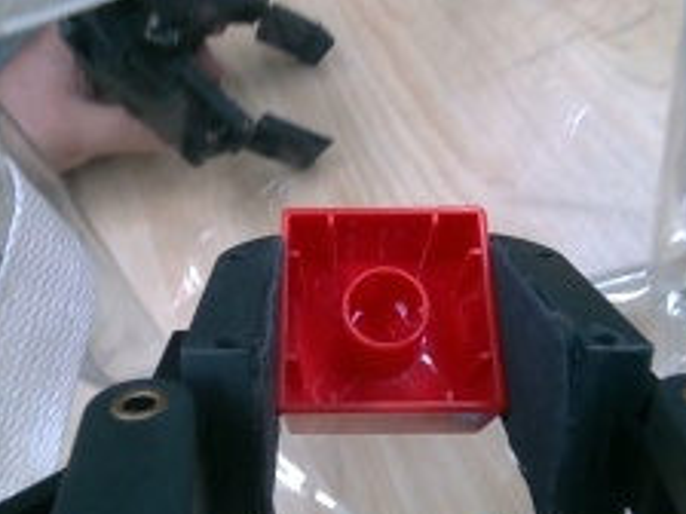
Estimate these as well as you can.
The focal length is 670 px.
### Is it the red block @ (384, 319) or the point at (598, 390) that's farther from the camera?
the red block @ (384, 319)

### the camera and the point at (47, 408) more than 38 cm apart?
no

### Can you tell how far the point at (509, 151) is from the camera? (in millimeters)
approx. 333 mm

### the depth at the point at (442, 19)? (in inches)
approx. 15.1 in

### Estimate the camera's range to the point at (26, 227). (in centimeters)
approx. 14.9 cm

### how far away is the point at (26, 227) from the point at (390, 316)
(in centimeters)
approx. 9.0 cm

